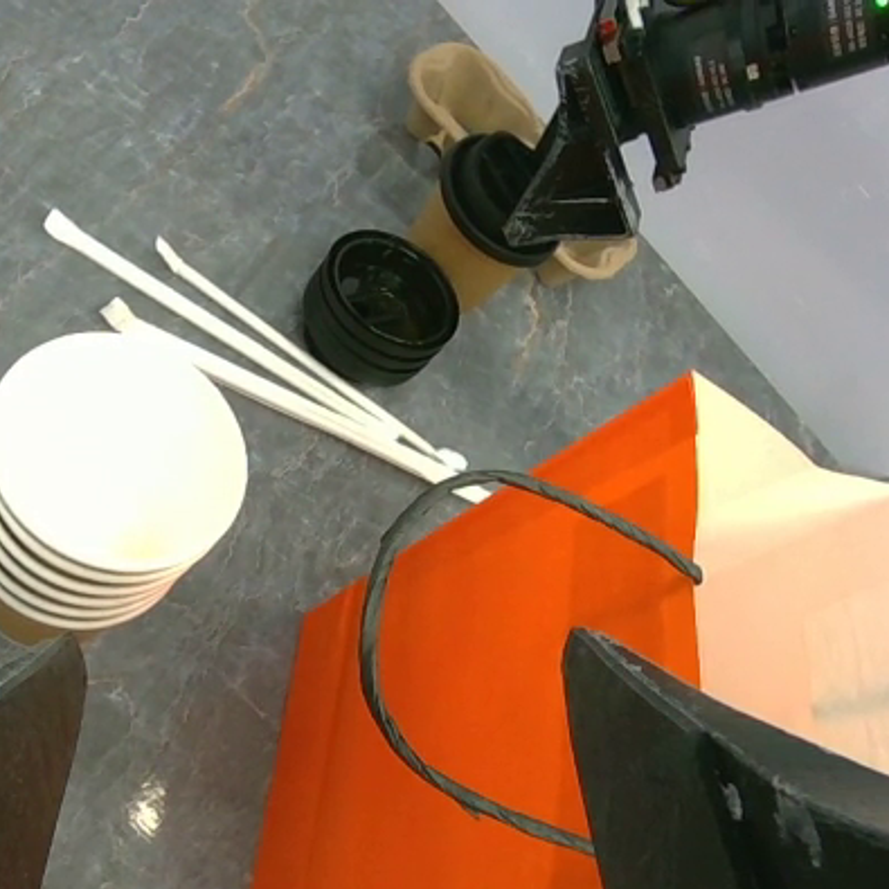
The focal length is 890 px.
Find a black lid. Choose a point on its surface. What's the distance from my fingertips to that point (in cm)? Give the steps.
Where the fingertips would meet: at (320, 653), depth ≈ 14.9 cm
Black lid: at (489, 169), depth ≈ 52.3 cm
Ahead = object depth − fingertip depth = 52.3 − 14.9 = 37.4 cm
Right of the fingertips ≈ 9.6 cm
Down from the fingertips ≈ -24.1 cm
Distance = √(ahead² + right² + down²) = √(37.4² + 9.6² + (-24.1)²) = 45.5 cm
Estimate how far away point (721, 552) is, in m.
0.341
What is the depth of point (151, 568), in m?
0.287
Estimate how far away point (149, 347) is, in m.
0.314
